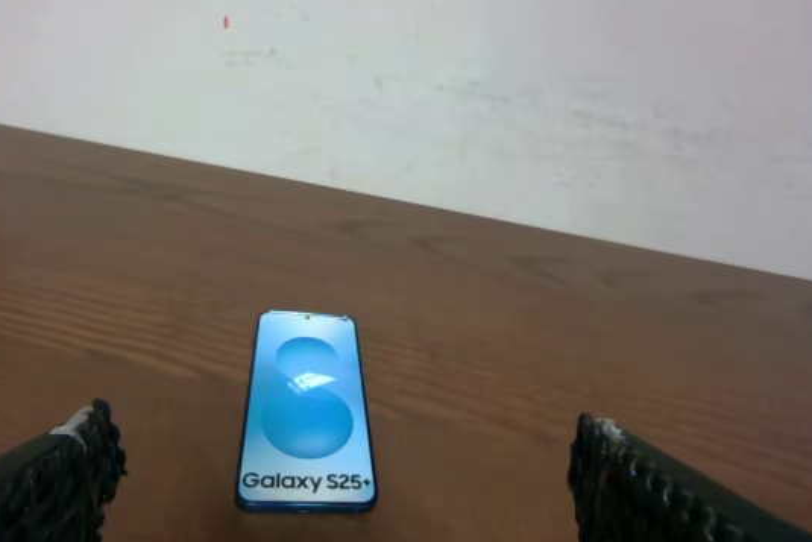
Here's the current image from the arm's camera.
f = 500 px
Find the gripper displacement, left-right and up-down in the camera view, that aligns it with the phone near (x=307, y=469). Left 0.022 meters / down 0.143 meters
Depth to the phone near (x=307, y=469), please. Approx. 0.268 meters
